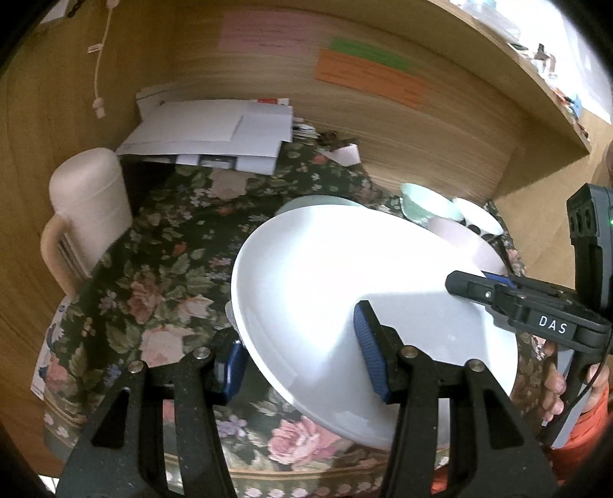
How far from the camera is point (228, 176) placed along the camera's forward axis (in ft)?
0.941

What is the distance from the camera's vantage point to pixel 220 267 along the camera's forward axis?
253mm

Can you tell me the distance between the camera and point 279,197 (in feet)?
1.134

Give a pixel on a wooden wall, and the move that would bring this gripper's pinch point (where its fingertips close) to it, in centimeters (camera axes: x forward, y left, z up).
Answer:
(269, 84), offset (20.8, 6.5, 32.0)

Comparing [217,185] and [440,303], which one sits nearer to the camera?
[440,303]

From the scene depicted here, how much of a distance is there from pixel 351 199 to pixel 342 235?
24.7 centimetres

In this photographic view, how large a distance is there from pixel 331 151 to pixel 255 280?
0.966ft

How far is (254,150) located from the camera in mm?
222

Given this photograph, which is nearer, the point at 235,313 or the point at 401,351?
the point at 401,351

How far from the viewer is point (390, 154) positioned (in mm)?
435

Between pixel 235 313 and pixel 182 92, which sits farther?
pixel 182 92

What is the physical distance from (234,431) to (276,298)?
4.85 inches

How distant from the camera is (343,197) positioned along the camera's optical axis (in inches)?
15.33

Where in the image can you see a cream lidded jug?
(87,207)

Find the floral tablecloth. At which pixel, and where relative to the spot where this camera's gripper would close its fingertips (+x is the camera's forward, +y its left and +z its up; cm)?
(161, 276), offset (9.9, 16.4, 0.1)

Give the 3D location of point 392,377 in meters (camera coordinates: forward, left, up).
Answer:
(0.066, -0.029, -0.044)

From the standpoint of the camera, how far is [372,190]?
1.363ft

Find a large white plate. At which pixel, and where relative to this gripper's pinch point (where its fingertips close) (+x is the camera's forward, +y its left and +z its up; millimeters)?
(325, 268), offset (21, -13, 21)

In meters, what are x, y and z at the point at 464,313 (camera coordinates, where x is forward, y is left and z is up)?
(0.144, -0.120, -0.050)

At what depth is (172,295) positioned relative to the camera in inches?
8.28

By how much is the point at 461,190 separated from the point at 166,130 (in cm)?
61.8
